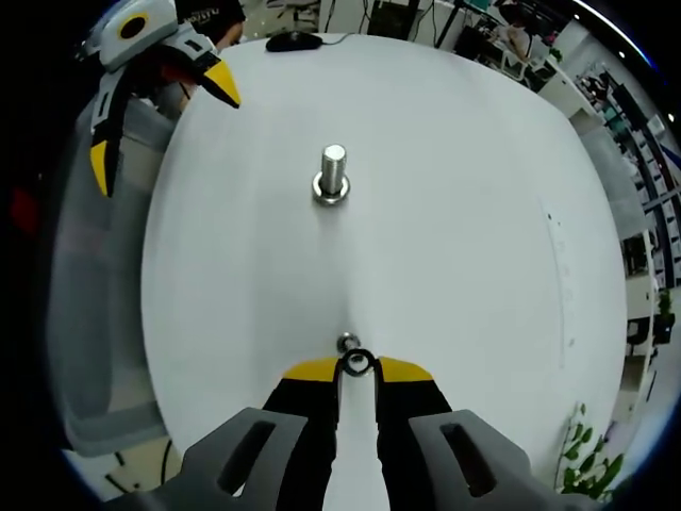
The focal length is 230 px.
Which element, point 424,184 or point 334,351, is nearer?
point 334,351

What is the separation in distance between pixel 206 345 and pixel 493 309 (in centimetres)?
29.8

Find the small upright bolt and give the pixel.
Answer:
[347,343]

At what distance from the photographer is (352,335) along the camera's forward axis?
184 millimetres

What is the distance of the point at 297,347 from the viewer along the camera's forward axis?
0.183 meters

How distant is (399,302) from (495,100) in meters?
0.472

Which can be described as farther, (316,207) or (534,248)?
(534,248)

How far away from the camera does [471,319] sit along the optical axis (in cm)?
20.5

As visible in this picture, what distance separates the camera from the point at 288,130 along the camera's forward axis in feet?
0.757

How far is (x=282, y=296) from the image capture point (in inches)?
7.55

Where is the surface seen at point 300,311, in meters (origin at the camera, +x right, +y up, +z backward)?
(-0.042, -0.044, -0.191)

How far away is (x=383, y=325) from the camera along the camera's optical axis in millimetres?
196

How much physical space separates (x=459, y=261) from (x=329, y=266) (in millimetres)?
134

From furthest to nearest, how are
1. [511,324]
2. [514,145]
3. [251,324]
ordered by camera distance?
[514,145] > [511,324] > [251,324]

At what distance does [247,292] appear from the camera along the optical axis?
0.619ft

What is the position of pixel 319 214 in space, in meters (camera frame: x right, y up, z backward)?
(-0.028, 0.044, -0.211)

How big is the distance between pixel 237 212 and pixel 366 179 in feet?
0.446

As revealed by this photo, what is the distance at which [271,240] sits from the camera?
7.92 inches

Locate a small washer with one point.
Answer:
(356, 361)
